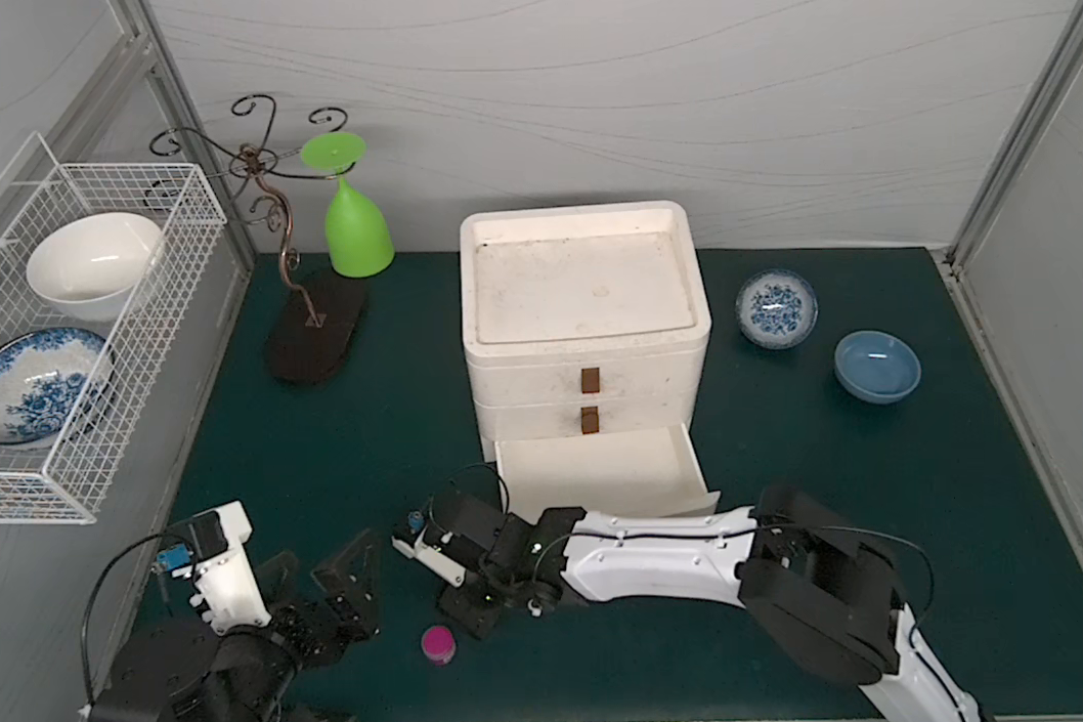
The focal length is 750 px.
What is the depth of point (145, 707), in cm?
41.7
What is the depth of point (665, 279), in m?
0.881
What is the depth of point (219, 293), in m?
1.202
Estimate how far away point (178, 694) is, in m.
0.424
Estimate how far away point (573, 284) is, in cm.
87.9
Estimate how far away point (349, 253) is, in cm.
96.0
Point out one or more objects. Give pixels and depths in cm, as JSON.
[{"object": "pink paint can", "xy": [438, 643], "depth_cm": 81.9}, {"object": "small blue patterned bowl", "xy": [778, 309], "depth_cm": 114.0}, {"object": "plain blue bowl", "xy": [880, 367], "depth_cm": 107.6}, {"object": "dark metal glass rack", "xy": [303, 345], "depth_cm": 110.1}, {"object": "green upturned wine glass", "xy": [357, 242], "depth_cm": 94.5}]
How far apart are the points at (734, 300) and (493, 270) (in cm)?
40.6
